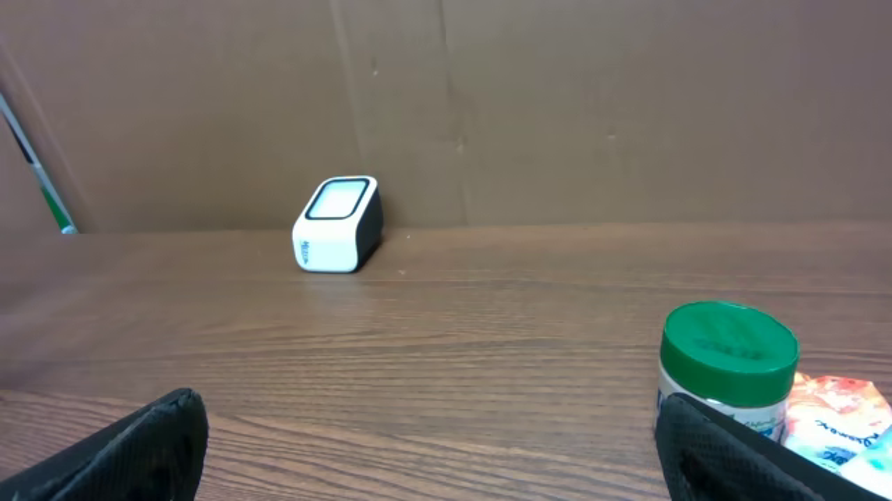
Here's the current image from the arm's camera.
The sideways correction needed to align the end effector with the orange-and-white packet is 0.23 meters to the right.
In the gripper's forward direction, the gap from the tips to the orange-and-white packet measures 0.13 meters.
The side offset from the fingertips to the green-lidded jar works out to 0.16 meters to the right.
The green-lidded jar lies ahead of the gripper tips, along the gripper axis, by 0.13 meters.
